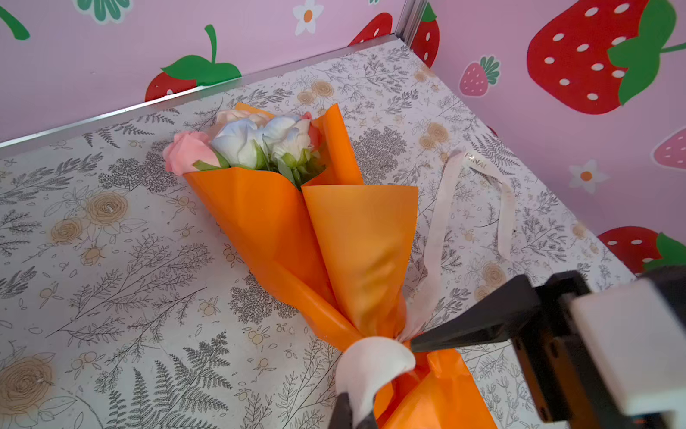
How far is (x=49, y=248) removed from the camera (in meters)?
0.311

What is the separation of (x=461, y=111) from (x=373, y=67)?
193 millimetres

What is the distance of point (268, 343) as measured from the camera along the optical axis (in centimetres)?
30.8

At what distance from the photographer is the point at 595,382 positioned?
12.5cm

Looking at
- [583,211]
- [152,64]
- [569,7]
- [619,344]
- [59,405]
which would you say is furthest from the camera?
[583,211]

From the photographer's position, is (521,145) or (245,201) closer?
(245,201)

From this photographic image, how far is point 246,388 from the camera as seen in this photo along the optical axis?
0.283 m

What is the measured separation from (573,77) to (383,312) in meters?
0.520

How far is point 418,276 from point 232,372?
249 mm

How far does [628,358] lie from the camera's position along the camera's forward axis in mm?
77

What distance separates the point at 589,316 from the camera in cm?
8.6

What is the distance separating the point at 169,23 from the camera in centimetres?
40.5

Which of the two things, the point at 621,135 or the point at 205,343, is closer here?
the point at 205,343

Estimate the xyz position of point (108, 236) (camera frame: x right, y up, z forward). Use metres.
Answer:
(-0.258, -0.024, 0.329)

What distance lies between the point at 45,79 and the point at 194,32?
179mm

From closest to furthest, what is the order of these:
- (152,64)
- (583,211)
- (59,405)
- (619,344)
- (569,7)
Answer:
(619,344) → (59,405) → (152,64) → (569,7) → (583,211)

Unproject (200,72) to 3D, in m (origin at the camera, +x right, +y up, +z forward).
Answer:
(-0.218, 0.201, 0.473)

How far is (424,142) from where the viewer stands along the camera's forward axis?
521 millimetres

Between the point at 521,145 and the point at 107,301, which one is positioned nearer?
the point at 107,301

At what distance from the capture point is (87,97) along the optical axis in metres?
0.398

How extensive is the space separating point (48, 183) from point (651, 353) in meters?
0.505

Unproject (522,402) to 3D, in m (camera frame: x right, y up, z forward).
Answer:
(0.224, -0.219, 0.332)

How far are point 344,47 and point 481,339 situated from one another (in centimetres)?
60.3
